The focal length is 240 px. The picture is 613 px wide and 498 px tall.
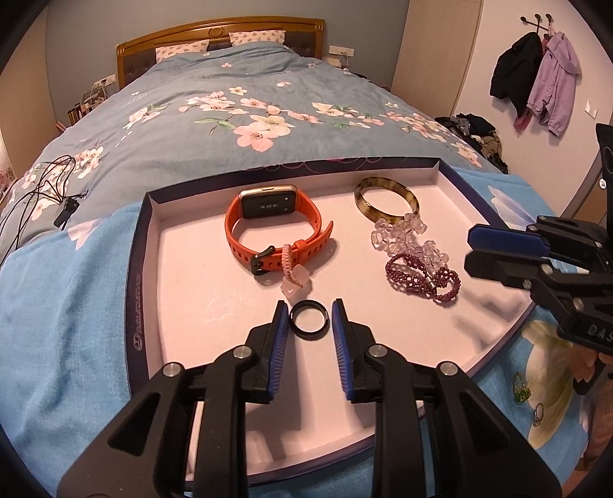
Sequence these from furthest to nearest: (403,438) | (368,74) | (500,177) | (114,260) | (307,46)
(368,74) > (307,46) > (500,177) > (114,260) > (403,438)

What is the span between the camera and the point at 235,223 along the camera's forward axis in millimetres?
160

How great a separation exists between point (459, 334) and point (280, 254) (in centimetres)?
13.1

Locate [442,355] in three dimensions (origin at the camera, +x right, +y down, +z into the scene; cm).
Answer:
(8.4, 6.8, 12.0)

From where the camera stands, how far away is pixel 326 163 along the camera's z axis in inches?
7.44

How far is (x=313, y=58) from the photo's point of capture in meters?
1.37

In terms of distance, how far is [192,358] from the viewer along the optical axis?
10.7 cm

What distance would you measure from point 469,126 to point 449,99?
1.609 feet

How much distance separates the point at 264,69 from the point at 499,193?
54.09 inches

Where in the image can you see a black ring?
[309,320]

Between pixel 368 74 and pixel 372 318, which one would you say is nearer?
pixel 372 318

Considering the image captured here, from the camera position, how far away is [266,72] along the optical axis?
1.03 metres

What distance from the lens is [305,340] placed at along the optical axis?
0.12 m

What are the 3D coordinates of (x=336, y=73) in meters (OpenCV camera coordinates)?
(0.154, -0.984, 1.068)

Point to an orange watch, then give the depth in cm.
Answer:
[274, 229], 17.0 cm

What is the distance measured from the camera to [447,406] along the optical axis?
47 mm

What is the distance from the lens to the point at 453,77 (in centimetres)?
125.8

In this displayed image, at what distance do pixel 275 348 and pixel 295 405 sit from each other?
0.04 m

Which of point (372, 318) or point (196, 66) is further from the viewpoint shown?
point (196, 66)

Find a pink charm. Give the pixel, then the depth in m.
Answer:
(294, 281), 0.134 m

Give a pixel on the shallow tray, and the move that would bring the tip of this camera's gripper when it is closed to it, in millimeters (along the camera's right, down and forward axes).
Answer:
[138, 290], offset (-95, -10, -26)
